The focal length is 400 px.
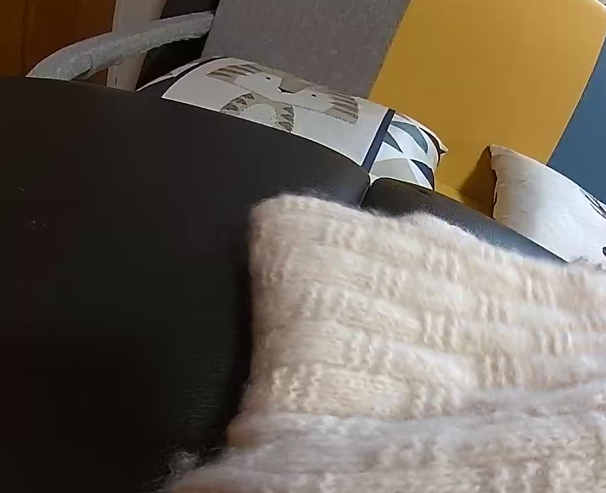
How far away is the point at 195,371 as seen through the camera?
143mm

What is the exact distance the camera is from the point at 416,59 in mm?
684

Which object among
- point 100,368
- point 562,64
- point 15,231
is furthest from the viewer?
point 562,64

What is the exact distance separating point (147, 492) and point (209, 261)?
0.361 feet

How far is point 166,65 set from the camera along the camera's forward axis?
82.1cm

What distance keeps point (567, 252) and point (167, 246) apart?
1.929 feet

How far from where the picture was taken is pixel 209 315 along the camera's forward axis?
16.4 centimetres

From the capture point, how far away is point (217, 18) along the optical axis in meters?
0.741

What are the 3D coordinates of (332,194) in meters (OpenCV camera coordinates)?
(0.019, -0.034, 0.259)

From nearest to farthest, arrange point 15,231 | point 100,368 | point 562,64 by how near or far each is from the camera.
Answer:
point 100,368 < point 15,231 < point 562,64

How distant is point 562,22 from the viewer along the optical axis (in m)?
0.572

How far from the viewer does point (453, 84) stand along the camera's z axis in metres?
0.685

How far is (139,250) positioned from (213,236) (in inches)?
1.54

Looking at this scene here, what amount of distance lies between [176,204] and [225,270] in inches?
2.24

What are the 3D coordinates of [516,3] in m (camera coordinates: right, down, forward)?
(0.383, -0.500, 0.586)

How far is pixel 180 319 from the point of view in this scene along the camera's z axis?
0.521 ft

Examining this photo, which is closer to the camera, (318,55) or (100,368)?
(100,368)

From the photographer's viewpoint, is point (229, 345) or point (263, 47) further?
point (263, 47)

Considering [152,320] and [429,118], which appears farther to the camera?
[429,118]

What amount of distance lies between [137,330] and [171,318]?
0.016 m

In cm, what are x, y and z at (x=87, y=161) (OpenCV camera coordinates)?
(-14.2, -6.1, 23.1)

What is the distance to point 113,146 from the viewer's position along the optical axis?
24.9 centimetres
